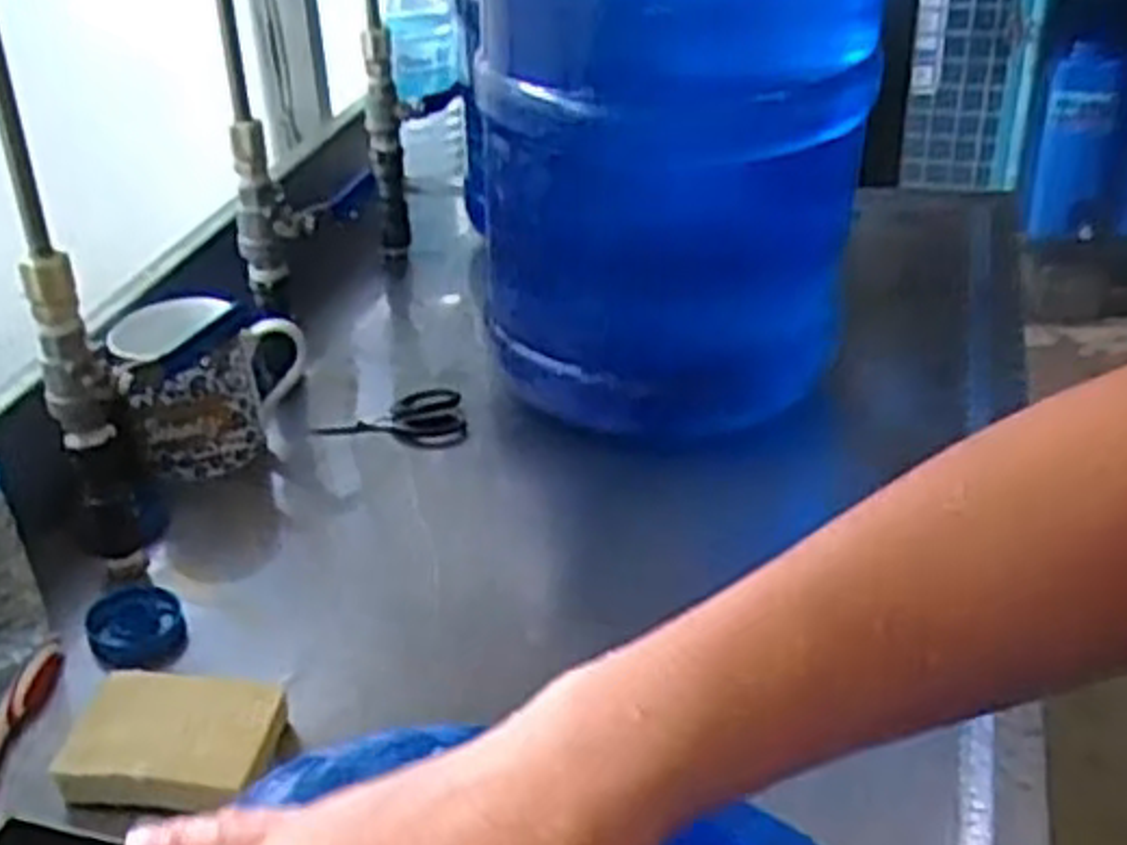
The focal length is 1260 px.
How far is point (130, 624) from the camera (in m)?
0.73
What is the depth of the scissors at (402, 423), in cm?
90.5
